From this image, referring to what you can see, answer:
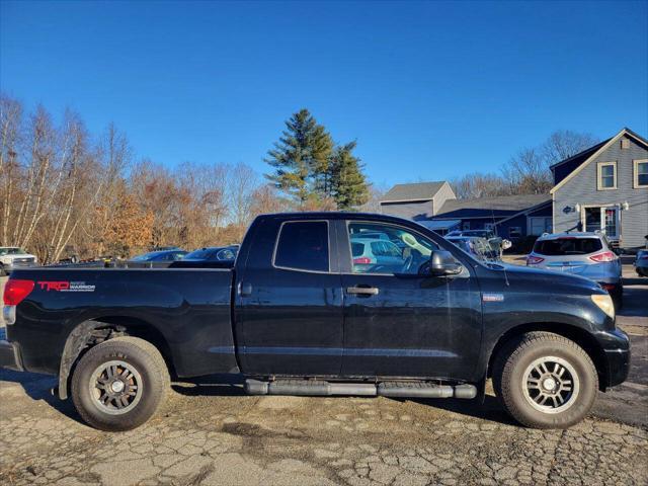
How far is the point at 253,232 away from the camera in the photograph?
4.16 metres

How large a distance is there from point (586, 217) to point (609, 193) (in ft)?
6.05

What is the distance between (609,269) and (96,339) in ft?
29.8

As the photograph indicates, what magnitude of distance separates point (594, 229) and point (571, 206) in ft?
6.47

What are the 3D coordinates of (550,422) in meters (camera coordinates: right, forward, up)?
(1.93, 3.79, -1.54)

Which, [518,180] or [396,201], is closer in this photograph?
[396,201]

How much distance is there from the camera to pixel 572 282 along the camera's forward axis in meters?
3.87

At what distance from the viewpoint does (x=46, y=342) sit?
4039mm

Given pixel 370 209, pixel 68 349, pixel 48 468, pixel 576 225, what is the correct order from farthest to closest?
pixel 370 209 > pixel 576 225 > pixel 68 349 > pixel 48 468

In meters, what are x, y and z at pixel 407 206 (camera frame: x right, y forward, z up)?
(9.00, 47.78, 3.98)

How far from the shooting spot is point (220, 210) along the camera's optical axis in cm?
3850

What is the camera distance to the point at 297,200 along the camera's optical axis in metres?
44.1

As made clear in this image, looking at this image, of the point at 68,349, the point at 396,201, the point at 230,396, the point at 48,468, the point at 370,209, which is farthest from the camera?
the point at 370,209

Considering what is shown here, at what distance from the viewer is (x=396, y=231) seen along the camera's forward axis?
13.4 feet

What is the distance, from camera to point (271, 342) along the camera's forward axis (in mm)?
3896

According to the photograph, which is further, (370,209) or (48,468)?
(370,209)

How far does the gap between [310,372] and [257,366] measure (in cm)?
47

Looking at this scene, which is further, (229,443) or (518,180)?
(518,180)

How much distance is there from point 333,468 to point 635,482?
2063mm

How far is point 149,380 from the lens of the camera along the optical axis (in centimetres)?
396

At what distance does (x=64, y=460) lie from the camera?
3.47 meters

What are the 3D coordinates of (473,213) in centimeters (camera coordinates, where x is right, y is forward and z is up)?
(1373, 4078, 275)

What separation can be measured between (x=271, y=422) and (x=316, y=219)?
1943mm
